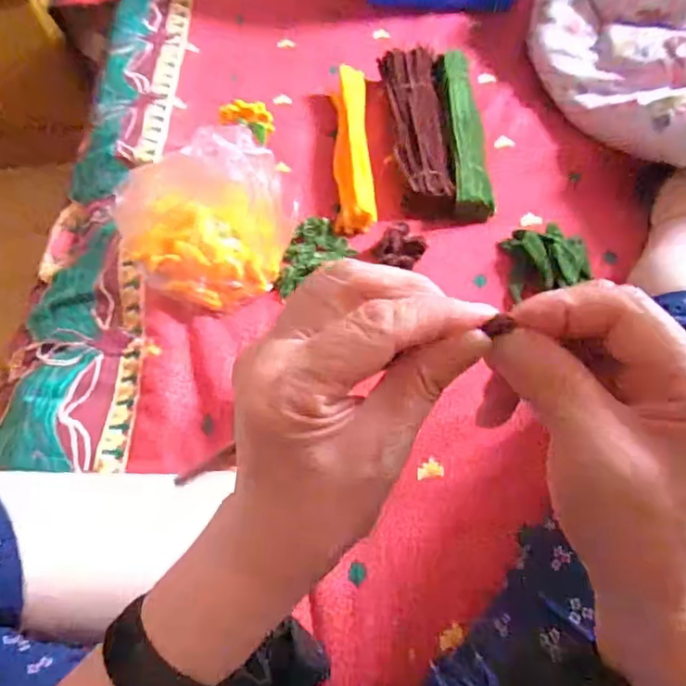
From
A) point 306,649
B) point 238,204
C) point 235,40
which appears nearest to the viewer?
point 306,649

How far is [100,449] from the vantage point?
1.916 feet

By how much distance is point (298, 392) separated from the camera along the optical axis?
0.183 m

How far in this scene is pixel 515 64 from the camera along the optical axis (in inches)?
33.95

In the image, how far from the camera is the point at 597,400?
188mm

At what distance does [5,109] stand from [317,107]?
3.191 feet

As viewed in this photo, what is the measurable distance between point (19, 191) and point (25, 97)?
0.236 meters

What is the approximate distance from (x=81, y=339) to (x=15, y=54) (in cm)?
104.9

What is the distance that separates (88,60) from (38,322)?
899 millimetres

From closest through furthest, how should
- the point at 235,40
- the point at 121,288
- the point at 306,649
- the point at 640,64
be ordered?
the point at 306,649, the point at 121,288, the point at 640,64, the point at 235,40

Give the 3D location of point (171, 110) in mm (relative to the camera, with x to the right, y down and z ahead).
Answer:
(-255, -344, 846)

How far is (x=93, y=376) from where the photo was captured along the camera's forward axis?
63.1 centimetres

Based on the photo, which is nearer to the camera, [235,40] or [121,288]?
[121,288]

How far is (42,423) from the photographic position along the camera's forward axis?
0.599 metres

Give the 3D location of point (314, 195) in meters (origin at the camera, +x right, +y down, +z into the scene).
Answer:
(-0.038, -0.201, 0.776)

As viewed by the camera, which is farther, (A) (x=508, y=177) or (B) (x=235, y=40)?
(B) (x=235, y=40)

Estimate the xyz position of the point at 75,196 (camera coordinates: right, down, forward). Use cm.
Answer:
(-38.4, -21.1, 81.9)

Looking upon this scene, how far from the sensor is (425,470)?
1.870 feet

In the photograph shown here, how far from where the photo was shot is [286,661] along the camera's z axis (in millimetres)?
282

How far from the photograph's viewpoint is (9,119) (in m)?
1.411

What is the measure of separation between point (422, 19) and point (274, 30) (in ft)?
0.799

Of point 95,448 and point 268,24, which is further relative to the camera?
point 268,24

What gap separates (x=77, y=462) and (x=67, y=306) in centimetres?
21.0
